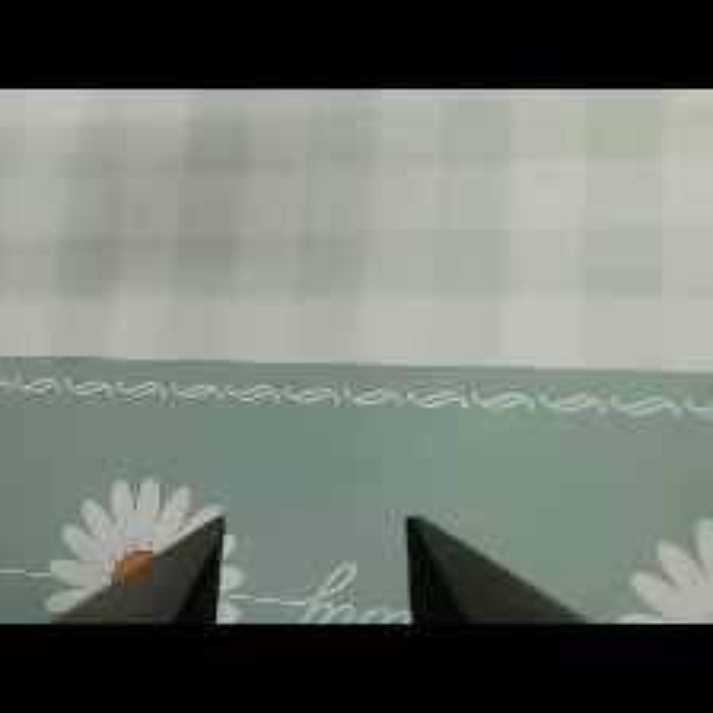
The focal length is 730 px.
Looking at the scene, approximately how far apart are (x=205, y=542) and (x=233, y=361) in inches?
10.29

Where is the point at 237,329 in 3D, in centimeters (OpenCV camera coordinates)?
(-4.3, -3.9, 43.1)

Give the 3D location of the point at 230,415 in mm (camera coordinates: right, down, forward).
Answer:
(-46, 11, 422)

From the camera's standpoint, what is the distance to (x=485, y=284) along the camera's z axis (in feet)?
1.323

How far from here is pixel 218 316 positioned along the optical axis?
17.12 inches

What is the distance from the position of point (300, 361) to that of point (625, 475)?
0.182 meters

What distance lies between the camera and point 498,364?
0.394 metres

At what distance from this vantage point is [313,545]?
398mm

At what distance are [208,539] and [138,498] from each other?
0.263m

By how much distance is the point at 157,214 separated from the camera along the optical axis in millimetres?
453

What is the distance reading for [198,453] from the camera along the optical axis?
0.422 meters

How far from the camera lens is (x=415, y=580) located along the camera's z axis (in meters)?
0.185

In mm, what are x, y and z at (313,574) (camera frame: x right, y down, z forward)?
(2, 97, 395)

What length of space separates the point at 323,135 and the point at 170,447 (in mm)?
208

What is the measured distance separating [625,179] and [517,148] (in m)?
0.061

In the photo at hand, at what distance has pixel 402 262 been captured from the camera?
41.6 cm

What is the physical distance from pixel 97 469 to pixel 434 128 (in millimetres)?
281

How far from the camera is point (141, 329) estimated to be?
44.3 cm
